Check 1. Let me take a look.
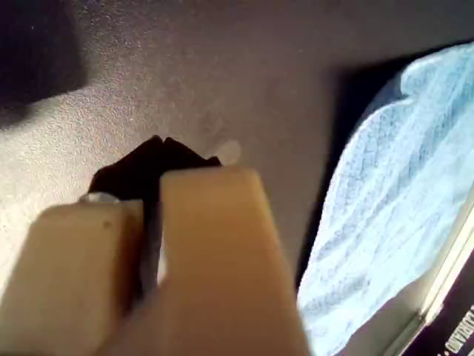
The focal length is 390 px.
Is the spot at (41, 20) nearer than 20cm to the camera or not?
yes
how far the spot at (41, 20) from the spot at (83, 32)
0.9cm
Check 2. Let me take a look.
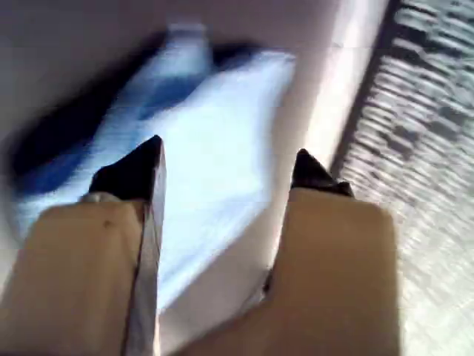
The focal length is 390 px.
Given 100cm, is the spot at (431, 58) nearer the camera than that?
yes
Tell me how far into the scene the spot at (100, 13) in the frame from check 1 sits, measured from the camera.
8.8cm
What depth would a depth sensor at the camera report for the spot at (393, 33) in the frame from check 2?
50.9cm
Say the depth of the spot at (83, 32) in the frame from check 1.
8.8cm
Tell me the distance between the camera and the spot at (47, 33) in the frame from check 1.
8.4cm
